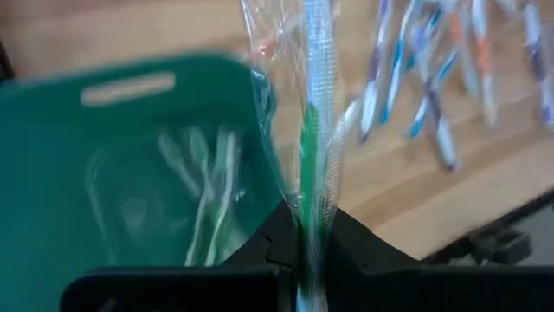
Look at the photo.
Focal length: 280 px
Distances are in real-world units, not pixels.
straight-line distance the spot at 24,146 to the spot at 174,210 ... 13.3 centimetres
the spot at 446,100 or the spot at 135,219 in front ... the spot at 135,219
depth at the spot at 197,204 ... 28.0 centimetres
